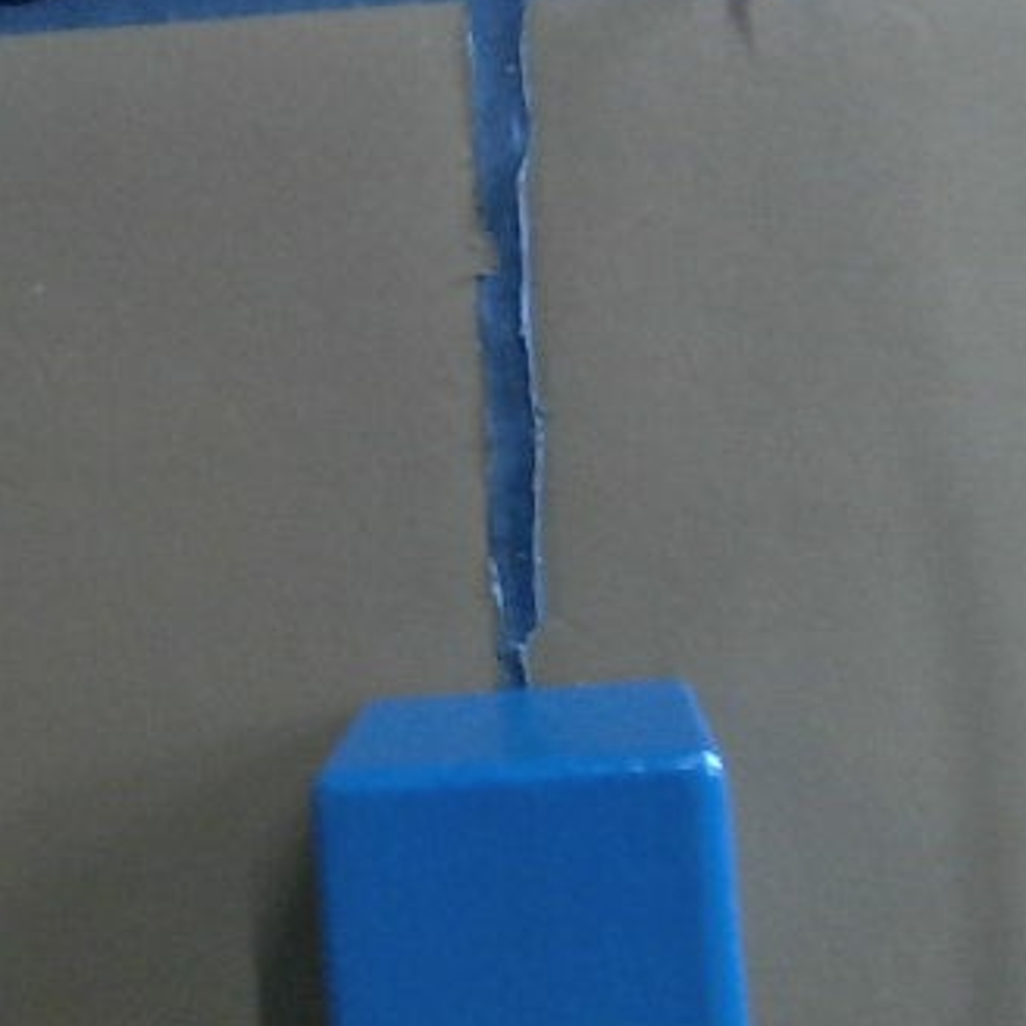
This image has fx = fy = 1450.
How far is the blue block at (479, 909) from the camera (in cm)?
19.2
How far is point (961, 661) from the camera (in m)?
0.236
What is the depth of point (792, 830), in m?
0.238
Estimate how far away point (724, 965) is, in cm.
18.9
